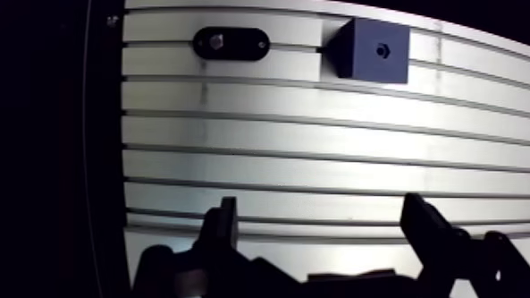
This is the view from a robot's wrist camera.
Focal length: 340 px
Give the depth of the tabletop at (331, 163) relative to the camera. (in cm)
Roughly 48.6 cm.
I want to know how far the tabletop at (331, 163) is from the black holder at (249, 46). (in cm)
Around 20.0 cm.
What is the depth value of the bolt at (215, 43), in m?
That's 0.433 m.
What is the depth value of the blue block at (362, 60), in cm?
That's 38.6 cm.
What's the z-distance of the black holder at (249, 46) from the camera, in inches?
17.3 in.
